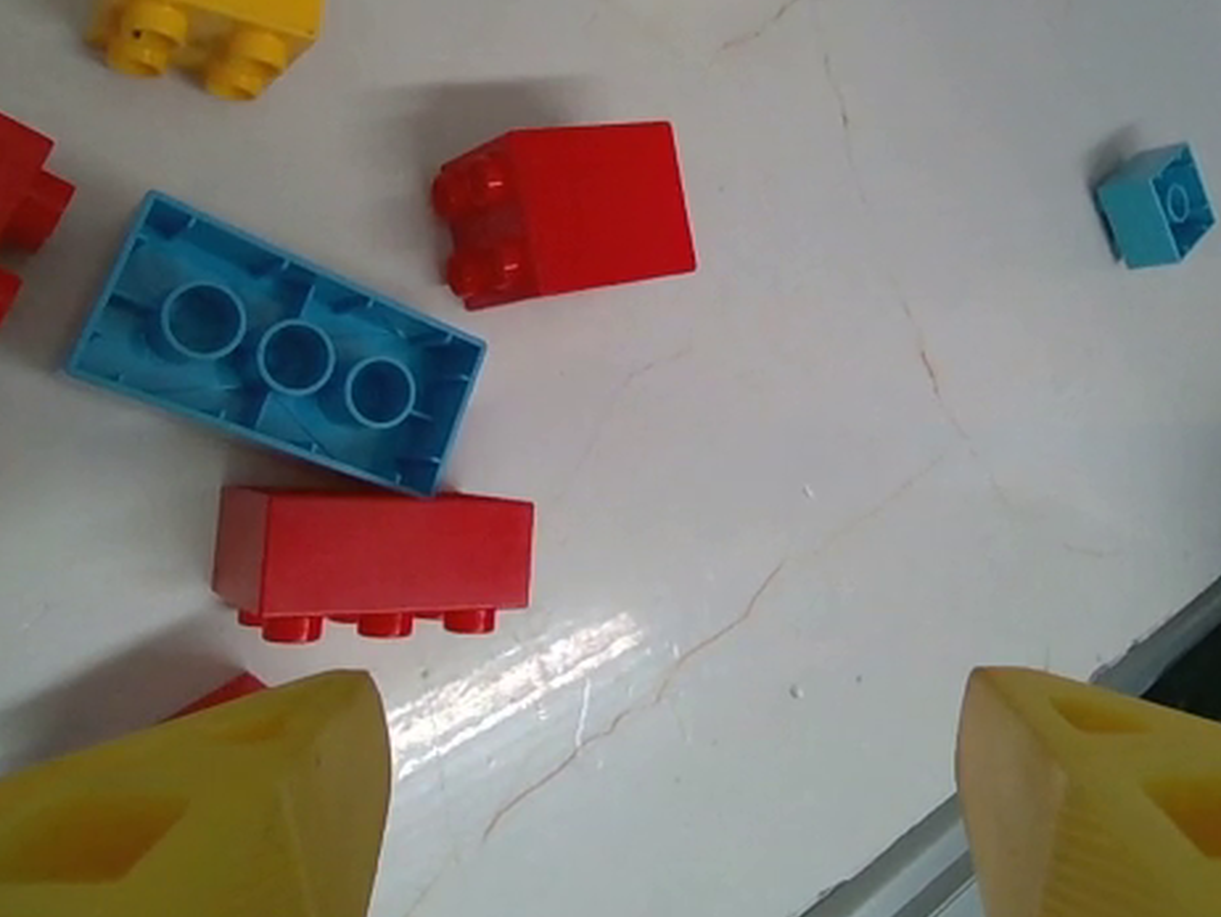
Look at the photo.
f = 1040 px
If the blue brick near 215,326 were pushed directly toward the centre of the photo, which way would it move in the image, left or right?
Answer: Right
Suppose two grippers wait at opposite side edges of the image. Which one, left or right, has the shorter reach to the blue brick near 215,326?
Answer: Left
